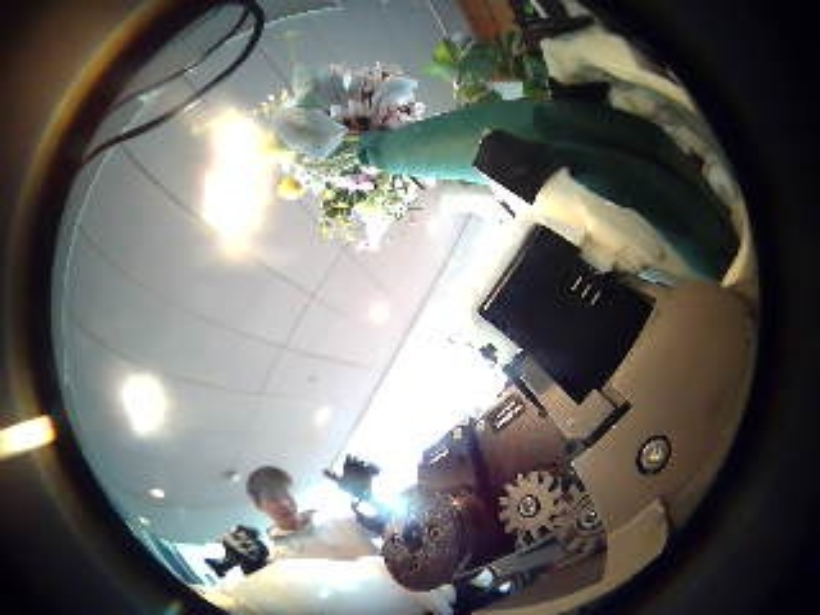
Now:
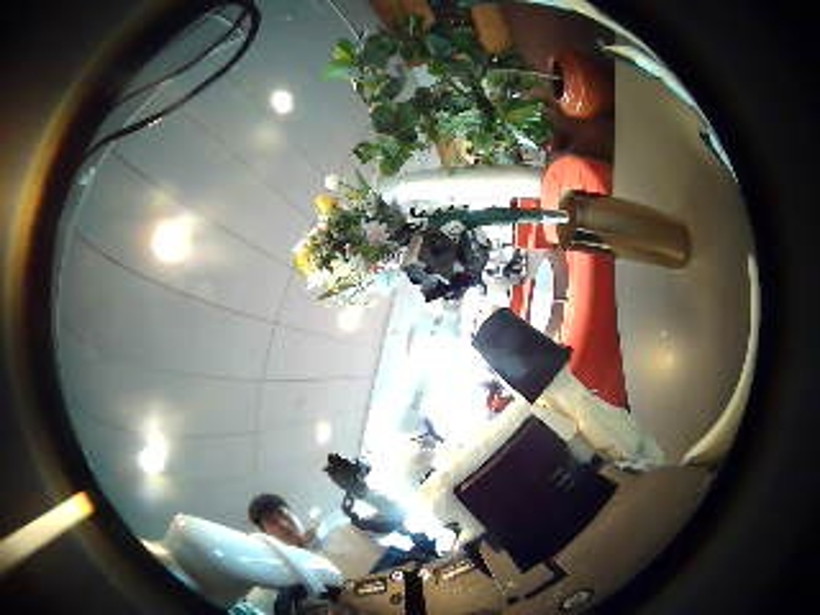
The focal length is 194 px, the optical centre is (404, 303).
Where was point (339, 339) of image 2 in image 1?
[365, 326]
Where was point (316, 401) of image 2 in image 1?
[327, 379]
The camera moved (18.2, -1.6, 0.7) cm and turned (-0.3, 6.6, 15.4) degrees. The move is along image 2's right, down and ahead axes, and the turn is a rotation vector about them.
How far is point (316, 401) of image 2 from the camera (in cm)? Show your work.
Same point in image 1: (327, 379)
Lens distortion: too large to triangulate
Depth by eye ≈ 237.1 cm
